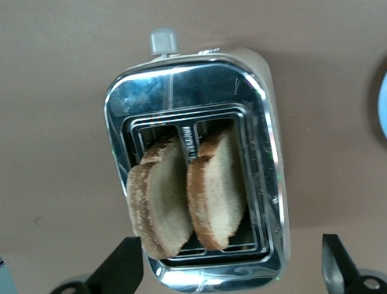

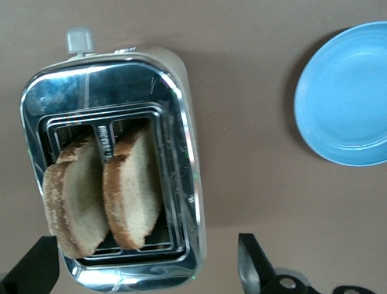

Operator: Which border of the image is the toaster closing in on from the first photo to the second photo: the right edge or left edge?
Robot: Left edge
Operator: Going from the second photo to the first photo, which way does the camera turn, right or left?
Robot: Left
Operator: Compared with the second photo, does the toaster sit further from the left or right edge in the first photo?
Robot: Left
